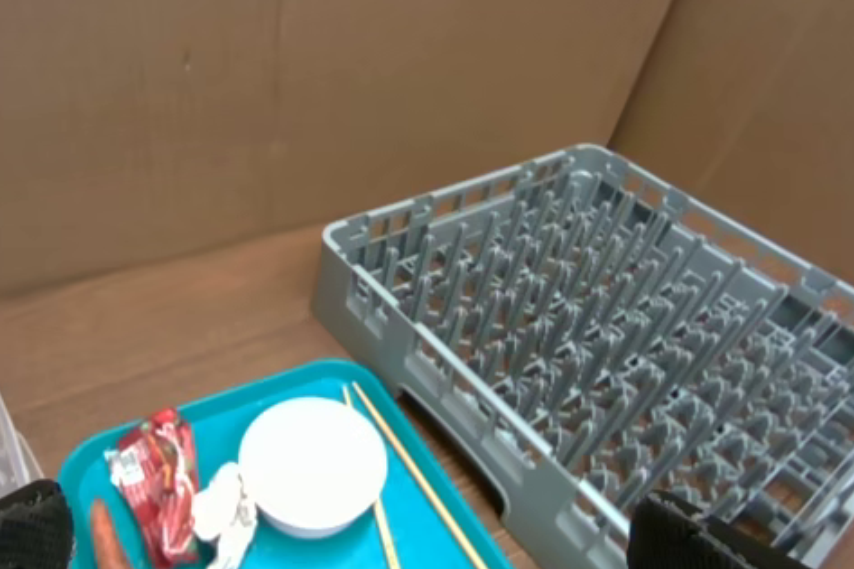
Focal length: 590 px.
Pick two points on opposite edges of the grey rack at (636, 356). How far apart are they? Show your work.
Physical span ≈ 50.8 cm
Edge pixels: (488, 173), (828, 553)
Span in pixels = √((828 − 488)² + (553 − 173)²) = 510 px
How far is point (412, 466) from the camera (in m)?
0.535
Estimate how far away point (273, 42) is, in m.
0.608
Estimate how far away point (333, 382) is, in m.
0.602
